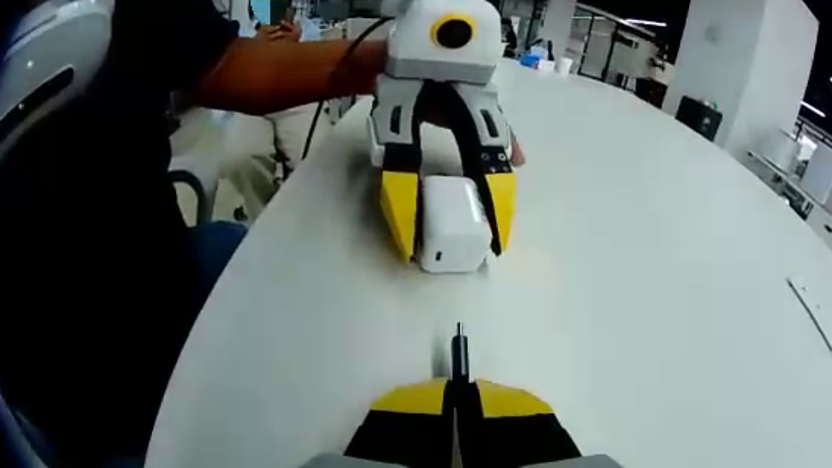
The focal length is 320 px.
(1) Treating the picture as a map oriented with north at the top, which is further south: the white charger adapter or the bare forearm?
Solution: the white charger adapter
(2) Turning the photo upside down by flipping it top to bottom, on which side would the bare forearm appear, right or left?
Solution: left
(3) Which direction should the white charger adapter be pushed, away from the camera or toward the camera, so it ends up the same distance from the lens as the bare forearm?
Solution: away from the camera
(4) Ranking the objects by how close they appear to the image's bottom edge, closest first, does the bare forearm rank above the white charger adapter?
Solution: no
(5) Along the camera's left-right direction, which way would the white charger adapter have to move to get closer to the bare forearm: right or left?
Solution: left
